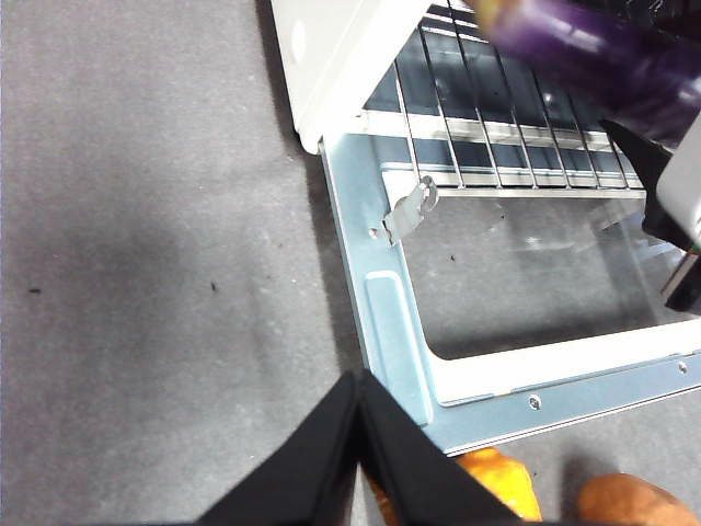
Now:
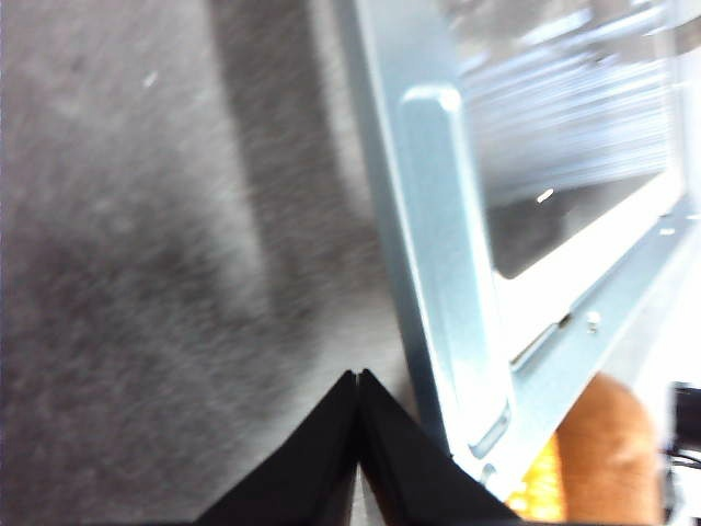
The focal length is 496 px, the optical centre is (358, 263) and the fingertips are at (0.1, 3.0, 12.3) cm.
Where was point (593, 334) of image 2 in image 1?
[534, 409]
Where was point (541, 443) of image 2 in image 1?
[463, 445]
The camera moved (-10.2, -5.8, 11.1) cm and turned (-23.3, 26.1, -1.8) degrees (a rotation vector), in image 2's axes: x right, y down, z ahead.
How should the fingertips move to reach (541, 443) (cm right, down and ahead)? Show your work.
In image 1: (463, 445)
Lens distortion: small
Corrected for the turn = (463, 445) rotated by (23.3, -26.1, 1.8) degrees = (228, 233)
Shift in x = 228 - 541 = -313 px
Pixels from centre = 228 - 358 = -130 px
Depth = (focal length · move right - pixels from centre · move ahead) / shift = (496 · (-10.2) - (-130) · 11.1) / (-313) = (-5059.2 - (-1443)) / (-313) = -3616.2 / (-313) = 11.6 cm
Right of the camera = (x - centre x) · depth / focal length = (541 - 358) · 11.6 / 496 = 4.3 cm
Down from the camera = (y - centre y) · depth / focal length = (443 - 263) · 11.6 / 496 = 4.2 cm
From the fingertips = (right, down, depth) - fingertips = (4.3, 4.2, 11.6) - (0.1, 3.0, 12.3) = (4.2, 1.2, -0.7) cm
Between the fingers? maybe
